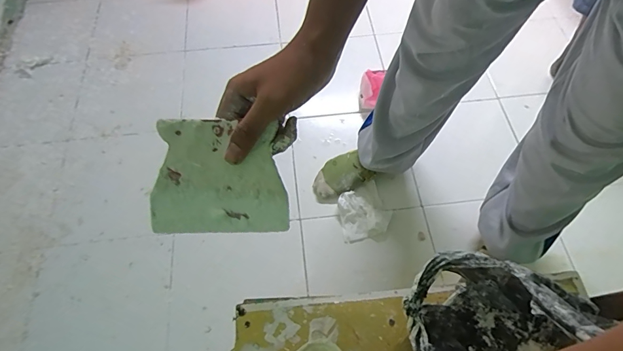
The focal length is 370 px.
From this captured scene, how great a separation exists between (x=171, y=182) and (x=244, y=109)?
0.307 feet

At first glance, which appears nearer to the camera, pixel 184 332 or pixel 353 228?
pixel 184 332

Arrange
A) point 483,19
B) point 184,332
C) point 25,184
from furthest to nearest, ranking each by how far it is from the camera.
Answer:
point 25,184 → point 184,332 → point 483,19

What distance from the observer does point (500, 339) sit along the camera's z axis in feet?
1.223

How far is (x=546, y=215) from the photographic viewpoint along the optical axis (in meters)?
0.693

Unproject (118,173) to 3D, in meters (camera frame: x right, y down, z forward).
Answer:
(-0.510, -0.006, 0.988)

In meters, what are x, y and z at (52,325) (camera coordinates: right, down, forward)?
(-0.556, 0.322, 0.800)

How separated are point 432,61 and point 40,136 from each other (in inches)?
41.16

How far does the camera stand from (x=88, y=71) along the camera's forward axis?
3.837 feet

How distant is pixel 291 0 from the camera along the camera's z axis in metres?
1.300

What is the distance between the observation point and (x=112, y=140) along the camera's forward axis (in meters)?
1.030

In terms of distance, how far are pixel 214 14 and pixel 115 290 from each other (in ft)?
2.977

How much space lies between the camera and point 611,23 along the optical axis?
1.467ft

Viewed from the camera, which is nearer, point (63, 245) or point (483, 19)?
point (483, 19)

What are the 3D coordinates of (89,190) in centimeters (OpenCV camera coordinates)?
(-56.4, 3.9, 94.9)

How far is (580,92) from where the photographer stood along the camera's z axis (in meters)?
0.524

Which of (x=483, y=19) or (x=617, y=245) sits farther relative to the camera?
(x=617, y=245)

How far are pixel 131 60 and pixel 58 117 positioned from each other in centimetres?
26.8

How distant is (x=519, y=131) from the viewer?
42.36 inches

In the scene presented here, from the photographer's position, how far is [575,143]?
55.8 cm

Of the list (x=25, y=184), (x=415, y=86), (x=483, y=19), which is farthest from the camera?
(x=25, y=184)

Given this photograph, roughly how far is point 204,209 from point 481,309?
29.5 centimetres

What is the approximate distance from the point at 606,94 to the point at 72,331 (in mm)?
1037
